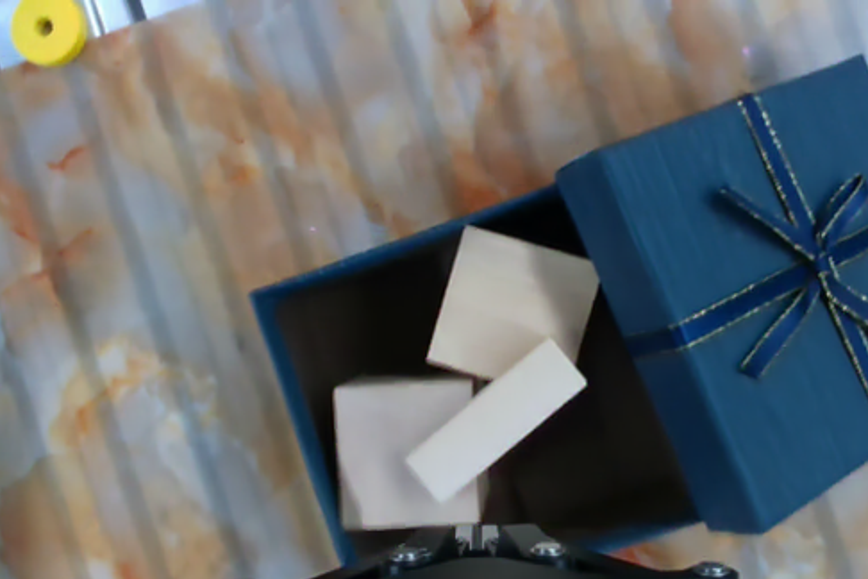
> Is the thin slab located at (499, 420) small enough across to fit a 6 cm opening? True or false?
true
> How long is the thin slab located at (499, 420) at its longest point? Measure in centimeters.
7.6 cm
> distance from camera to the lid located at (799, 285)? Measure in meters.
0.315 m
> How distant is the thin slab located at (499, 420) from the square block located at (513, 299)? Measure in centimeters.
5.1 cm
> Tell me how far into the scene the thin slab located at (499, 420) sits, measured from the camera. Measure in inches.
12.6 in
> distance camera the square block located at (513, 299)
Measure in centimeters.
33.4 cm
